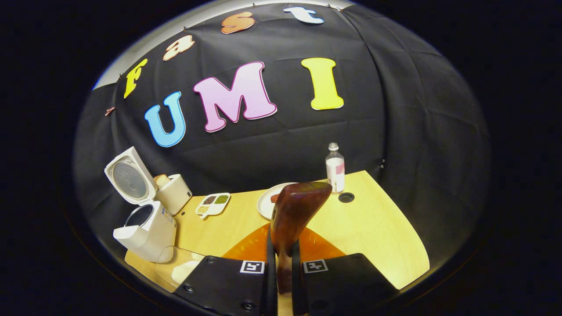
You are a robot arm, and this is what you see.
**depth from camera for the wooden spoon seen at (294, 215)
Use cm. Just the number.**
7.4

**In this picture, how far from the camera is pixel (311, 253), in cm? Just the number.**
7.9

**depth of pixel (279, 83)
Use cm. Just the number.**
51.4

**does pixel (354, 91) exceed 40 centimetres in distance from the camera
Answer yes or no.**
Yes

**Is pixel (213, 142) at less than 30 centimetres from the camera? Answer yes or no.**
No

